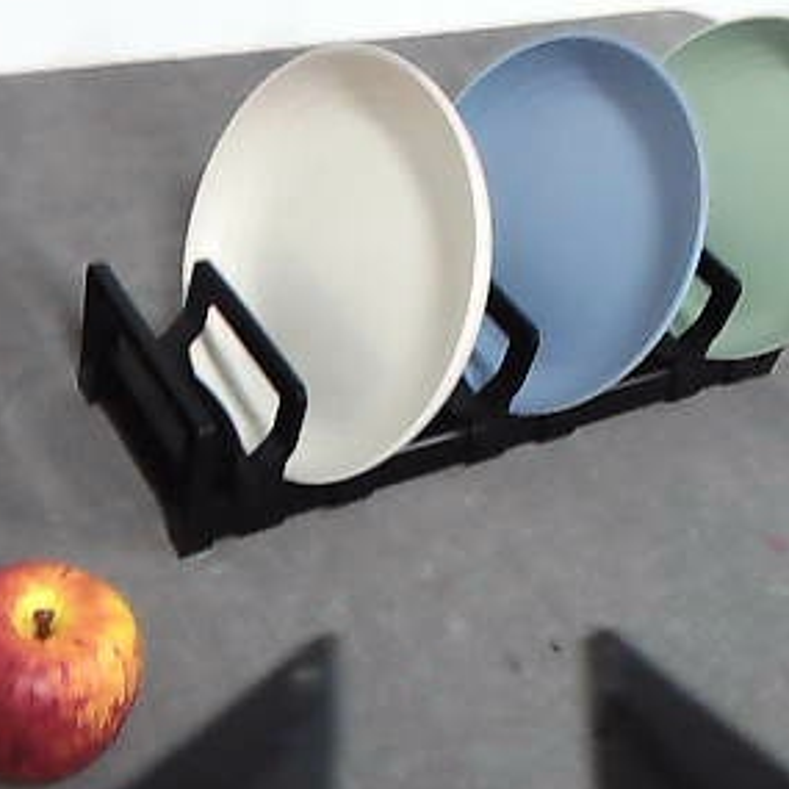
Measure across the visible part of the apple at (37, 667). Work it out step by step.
Actual span ≈ 8.0 cm
Edge pixels: (37, 560), (37, 782)
Span in the image = 782 - 560 = 222 px
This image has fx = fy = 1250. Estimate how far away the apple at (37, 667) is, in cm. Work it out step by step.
Depth = focal length · actual span / span in the image = 1250 · 8.0 / 222 = 45.0 cm
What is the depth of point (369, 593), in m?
0.580
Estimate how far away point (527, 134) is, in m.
0.689
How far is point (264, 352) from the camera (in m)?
0.571
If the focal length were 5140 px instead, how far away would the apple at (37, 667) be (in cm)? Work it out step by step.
Depth = focal length · actual span / span in the image = 5140 · 8.0 / 222 = 185.2 cm
